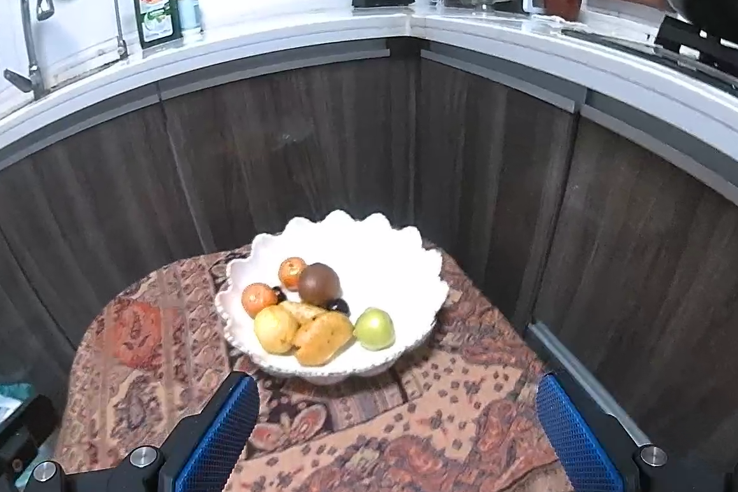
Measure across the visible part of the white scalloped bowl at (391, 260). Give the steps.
Real size ≈ 27.2 cm
Edge pixels: (221, 319), (440, 275)
Size in the image = √((440 − 221)² + (319 − 275)²) = 223 px
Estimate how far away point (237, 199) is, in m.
0.661
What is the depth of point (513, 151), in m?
0.487
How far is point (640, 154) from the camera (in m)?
0.319
